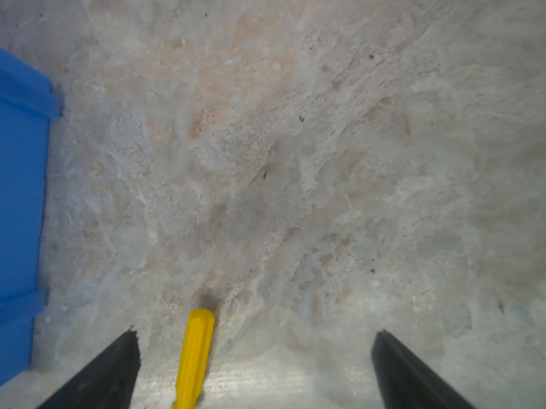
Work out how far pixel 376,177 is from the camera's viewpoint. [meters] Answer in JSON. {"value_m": 0.171}
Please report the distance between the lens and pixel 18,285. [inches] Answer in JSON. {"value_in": 6.3}
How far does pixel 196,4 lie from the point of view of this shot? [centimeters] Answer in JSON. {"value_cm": 18.1}
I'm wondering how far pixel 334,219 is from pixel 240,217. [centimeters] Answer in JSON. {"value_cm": 6.4}
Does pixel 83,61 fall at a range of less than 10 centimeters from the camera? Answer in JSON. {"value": false}
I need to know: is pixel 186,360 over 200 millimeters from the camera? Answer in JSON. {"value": false}
